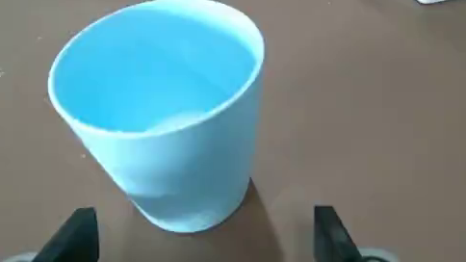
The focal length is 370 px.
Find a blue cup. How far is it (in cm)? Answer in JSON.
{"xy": [154, 86], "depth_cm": 17.5}
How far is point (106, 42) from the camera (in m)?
0.152
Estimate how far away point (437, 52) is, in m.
0.245
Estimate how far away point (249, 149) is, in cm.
14.7
